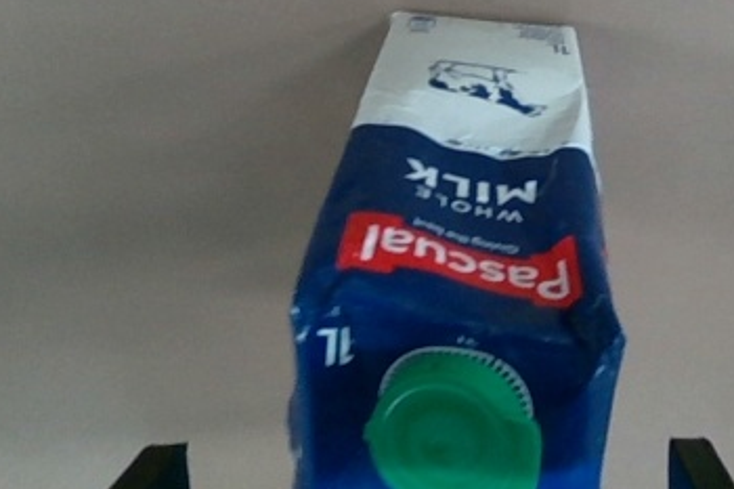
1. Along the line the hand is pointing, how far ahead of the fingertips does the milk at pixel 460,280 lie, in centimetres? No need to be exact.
Around 2 cm forward.
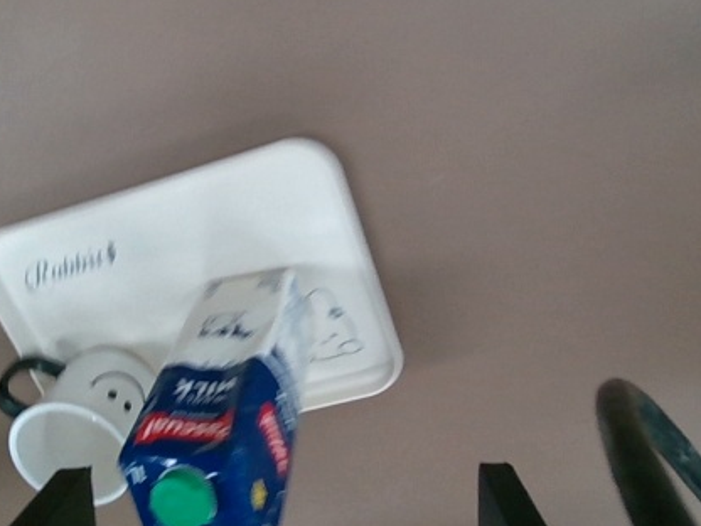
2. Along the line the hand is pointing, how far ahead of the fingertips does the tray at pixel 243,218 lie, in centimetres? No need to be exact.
Around 34 cm forward.
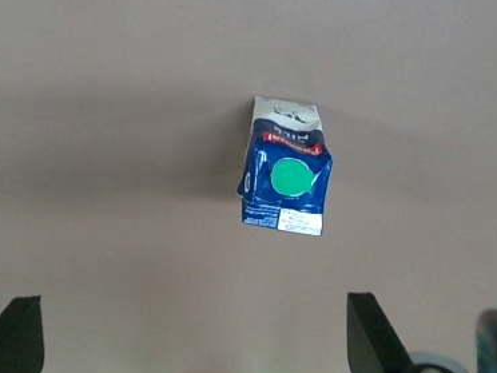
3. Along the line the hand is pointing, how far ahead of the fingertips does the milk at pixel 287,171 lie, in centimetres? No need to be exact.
Around 27 cm forward.
